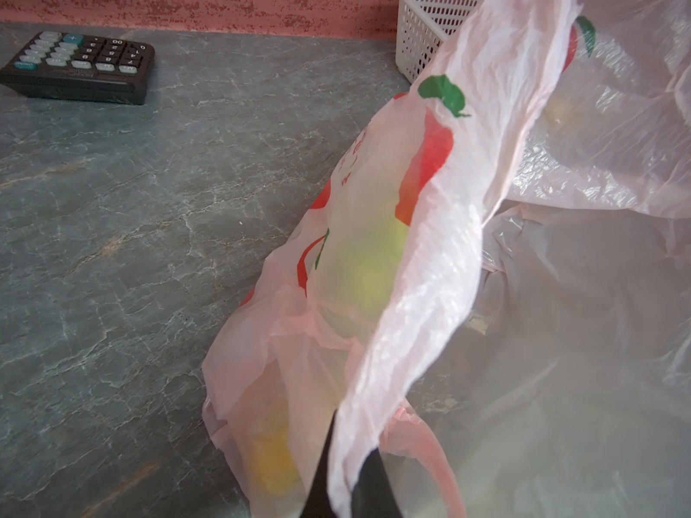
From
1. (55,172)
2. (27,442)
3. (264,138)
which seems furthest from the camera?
(264,138)

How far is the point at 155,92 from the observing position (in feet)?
1.185

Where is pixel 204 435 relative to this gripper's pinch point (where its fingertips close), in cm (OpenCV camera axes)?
(-9.9, 6.5, 11.1)

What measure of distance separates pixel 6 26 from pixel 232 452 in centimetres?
53.4

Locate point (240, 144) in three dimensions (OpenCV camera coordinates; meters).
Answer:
(-0.125, -0.128, 0.350)

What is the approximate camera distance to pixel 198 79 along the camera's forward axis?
1.283 ft

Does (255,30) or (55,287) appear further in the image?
(255,30)

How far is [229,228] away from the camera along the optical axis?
0.290m

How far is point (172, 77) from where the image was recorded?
0.382 meters

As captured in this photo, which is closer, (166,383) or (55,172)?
(166,383)

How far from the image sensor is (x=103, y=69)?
0.324 m

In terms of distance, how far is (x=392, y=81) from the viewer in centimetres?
50.5

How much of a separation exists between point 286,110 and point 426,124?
0.356 metres

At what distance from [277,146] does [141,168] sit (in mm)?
146

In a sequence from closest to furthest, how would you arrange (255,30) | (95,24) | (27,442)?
(27,442) → (95,24) → (255,30)

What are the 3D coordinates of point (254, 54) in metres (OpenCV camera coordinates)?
(-0.140, -0.295, 0.449)

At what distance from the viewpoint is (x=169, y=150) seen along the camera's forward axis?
0.322 m

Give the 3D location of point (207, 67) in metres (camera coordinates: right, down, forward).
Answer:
(-0.192, -0.252, 0.410)

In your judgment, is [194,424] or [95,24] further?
[95,24]

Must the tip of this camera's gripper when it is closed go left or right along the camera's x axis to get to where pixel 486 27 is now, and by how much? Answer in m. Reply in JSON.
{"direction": "right", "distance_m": 0.046}

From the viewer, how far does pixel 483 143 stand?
86 millimetres

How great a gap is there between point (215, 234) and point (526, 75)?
26.8 centimetres

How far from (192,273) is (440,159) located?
242 millimetres

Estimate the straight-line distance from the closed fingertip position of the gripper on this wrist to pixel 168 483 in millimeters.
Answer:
171

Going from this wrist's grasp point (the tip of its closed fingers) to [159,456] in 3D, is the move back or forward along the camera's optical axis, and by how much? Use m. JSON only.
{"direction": "forward", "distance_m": 0.100}

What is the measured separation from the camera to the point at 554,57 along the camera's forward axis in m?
0.089
